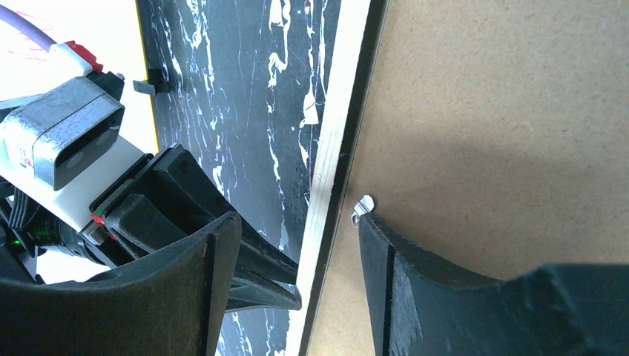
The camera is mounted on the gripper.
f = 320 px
gap fingertips the white strip at (334, 114) (centimeters) = 5
